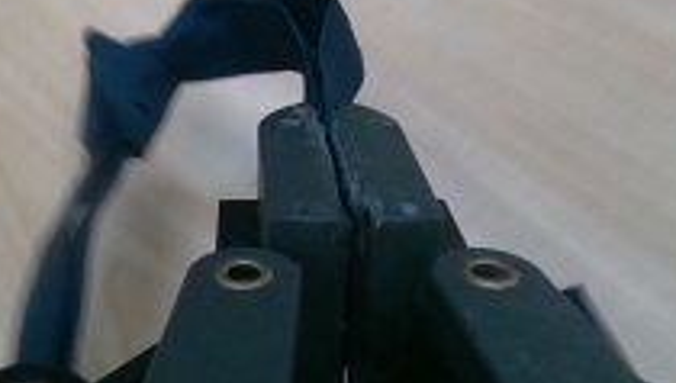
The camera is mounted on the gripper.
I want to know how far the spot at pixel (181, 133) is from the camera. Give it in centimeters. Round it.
15
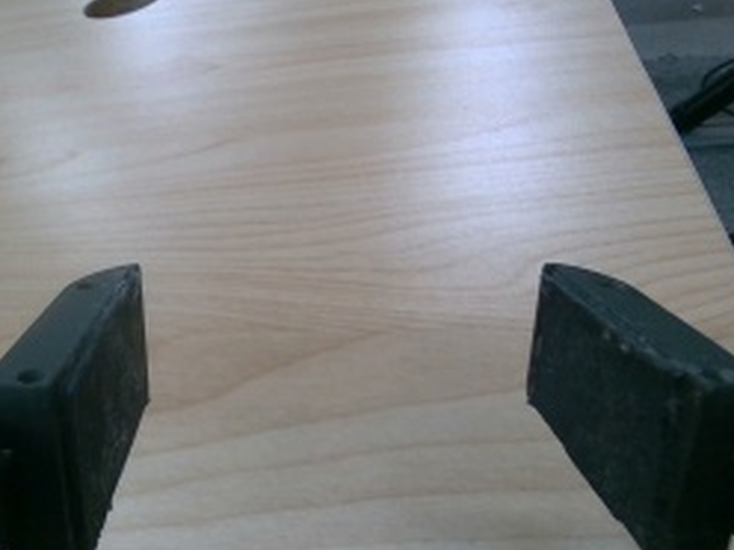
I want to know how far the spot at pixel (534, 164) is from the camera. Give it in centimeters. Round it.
21
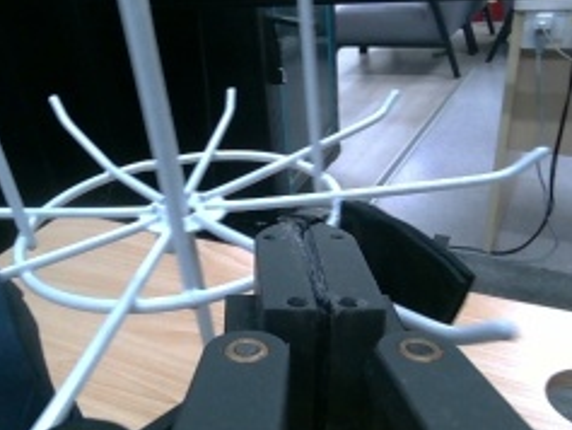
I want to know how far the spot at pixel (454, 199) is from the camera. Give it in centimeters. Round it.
185
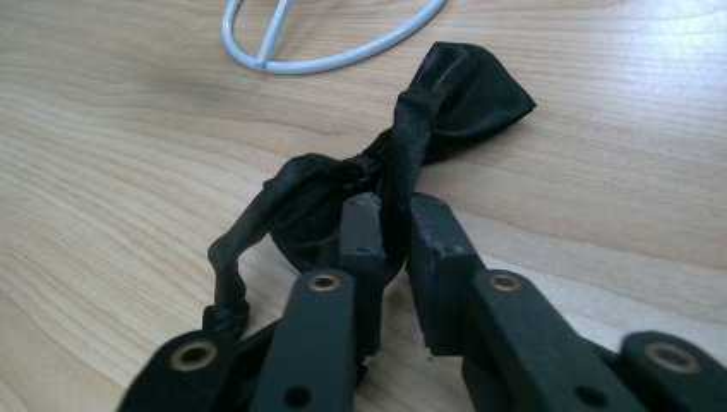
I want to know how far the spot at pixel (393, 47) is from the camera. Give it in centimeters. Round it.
17
